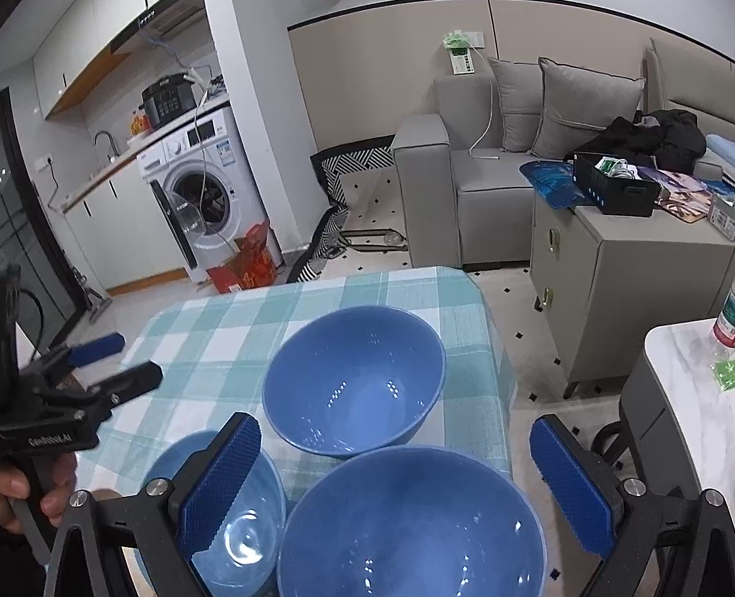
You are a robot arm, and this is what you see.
Between the surface at (413, 288) and the grey cabinet seen at (626, 271), the distance is 37.2 centimeters.
Looking through the camera, the grey cabinet seen at (626, 271) is about 43.1 centimeters away.
The camera depth at the surface at (517, 538) is 14.9 centimeters.
The distance of the surface at (193, 509) from the surface at (596, 99) is about 142.9 centimeters.
Comparing the surface at (369, 262) with the surface at (193, 509), the nearer to the camera is the surface at (193, 509).
